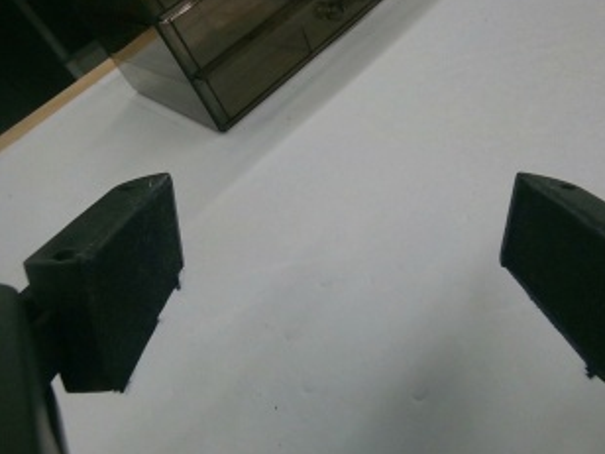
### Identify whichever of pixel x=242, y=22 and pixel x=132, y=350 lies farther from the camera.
pixel x=242, y=22

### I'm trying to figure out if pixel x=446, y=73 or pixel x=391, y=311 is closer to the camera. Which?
pixel x=391, y=311

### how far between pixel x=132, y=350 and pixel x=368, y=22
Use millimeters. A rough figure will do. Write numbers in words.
two hundred sixty-six millimetres

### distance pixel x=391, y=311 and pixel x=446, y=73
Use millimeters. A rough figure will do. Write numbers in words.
one hundred thirty-eight millimetres

